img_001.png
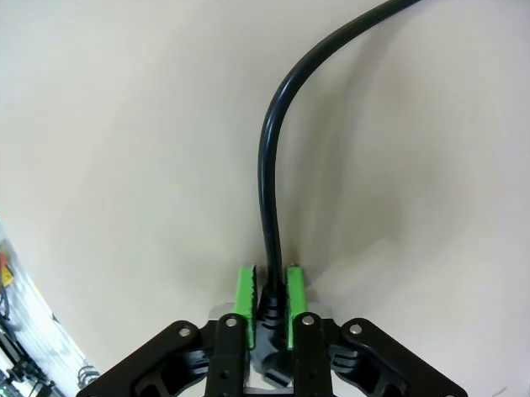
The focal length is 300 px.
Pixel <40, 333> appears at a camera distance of 18.6 in.
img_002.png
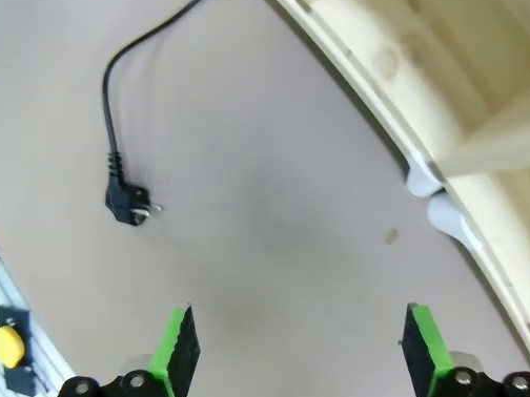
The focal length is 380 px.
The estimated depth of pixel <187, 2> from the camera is 14.4 in.
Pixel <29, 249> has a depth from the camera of 14.0 in.
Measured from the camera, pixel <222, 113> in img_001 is 5.3 in away.
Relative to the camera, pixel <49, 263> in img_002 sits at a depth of 14.0 in.
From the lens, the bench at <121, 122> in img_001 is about 5.6 in away.
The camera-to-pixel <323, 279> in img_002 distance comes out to 13.9 in.
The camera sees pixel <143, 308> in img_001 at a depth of 7.2 in.
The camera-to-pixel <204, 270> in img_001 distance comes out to 6.5 in.
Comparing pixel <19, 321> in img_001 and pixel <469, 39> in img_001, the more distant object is pixel <19, 321> in img_001.
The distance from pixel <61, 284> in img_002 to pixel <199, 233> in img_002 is 6.4 in.
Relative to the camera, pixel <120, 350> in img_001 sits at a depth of 8.1 in.
